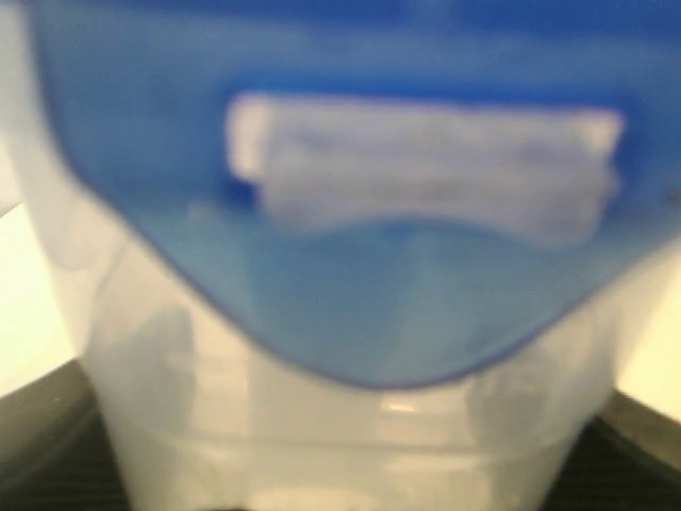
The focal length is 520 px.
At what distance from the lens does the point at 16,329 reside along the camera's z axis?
13.37 inches
